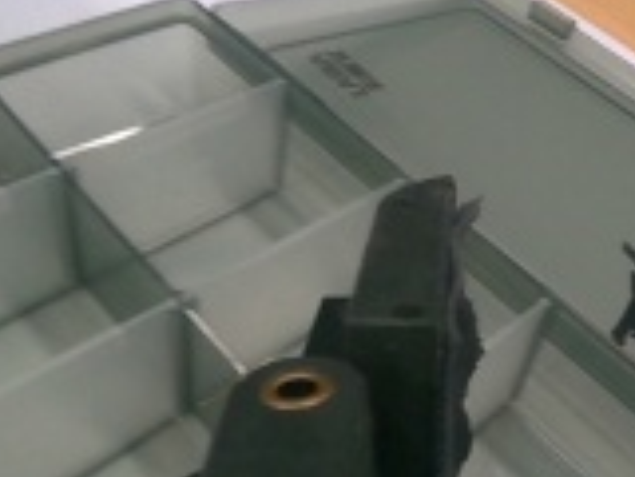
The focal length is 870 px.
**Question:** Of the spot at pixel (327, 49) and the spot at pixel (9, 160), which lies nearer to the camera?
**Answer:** The spot at pixel (9, 160).

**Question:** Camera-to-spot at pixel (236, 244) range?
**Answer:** Roughly 10.0 inches.

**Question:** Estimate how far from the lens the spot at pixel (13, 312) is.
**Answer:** Roughly 9.0 inches.

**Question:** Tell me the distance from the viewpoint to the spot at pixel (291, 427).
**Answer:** Roughly 2.6 inches.

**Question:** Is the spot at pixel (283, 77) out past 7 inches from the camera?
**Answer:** Yes.

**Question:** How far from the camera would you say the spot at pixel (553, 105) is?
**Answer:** Roughly 11.9 inches.

